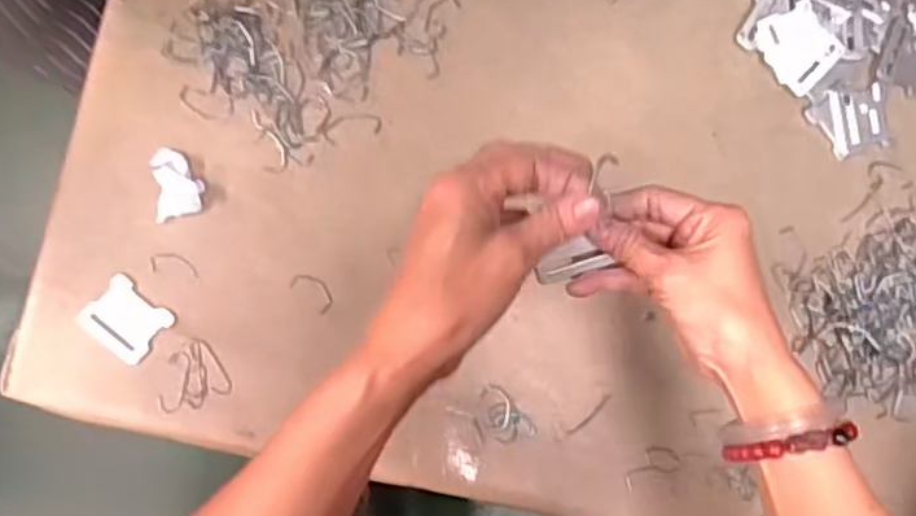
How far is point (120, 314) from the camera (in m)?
0.544
